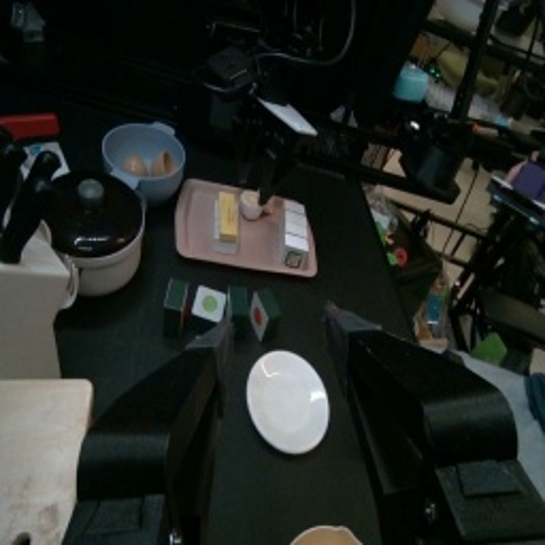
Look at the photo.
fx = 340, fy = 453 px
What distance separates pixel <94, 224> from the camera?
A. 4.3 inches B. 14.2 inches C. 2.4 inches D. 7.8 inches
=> B.
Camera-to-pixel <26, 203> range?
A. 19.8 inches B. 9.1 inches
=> B.
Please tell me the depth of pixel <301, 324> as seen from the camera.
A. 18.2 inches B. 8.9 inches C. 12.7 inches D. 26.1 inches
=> A.
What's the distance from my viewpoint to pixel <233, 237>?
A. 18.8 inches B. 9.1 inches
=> A.
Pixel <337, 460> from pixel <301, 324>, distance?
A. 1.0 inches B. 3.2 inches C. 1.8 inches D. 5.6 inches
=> D.
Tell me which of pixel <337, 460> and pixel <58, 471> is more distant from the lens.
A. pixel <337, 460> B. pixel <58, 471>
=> A.
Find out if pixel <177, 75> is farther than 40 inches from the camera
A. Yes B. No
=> B.
